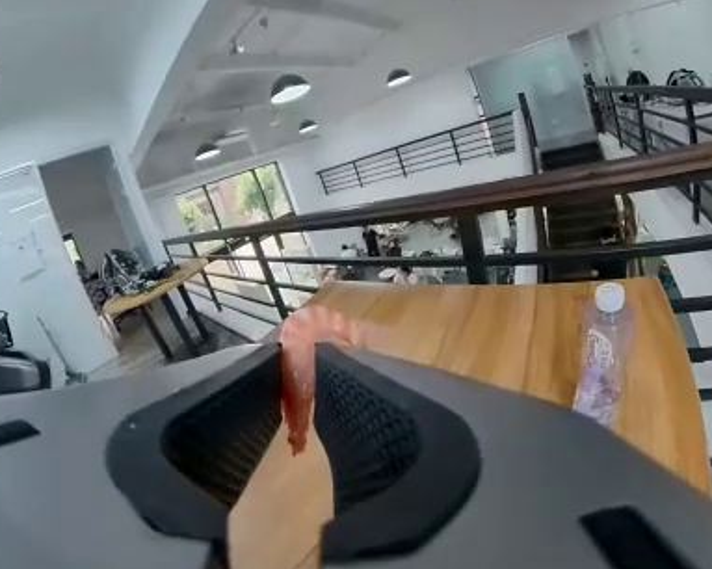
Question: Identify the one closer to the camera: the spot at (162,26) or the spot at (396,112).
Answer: the spot at (162,26)

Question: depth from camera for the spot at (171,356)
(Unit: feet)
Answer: 6.4 feet

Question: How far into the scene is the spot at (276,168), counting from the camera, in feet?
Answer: 20.6 feet

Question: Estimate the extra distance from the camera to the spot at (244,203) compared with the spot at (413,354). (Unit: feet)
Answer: 17.3 feet

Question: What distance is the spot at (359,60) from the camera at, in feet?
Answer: 14.8 feet

